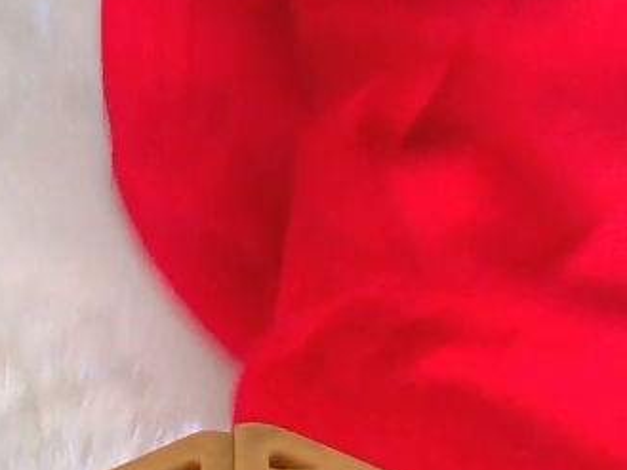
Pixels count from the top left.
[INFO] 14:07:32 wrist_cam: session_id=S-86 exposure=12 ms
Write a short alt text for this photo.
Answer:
A gripper's view of rumpled red fabric lying on a fluffy white surface.
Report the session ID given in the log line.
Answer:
The session ID is S-86.
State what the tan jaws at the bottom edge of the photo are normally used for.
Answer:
Gripping and holding objects
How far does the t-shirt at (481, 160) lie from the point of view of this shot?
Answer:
18 centimetres
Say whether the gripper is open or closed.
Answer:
The gripper looks closed, with its two jaws meeting.
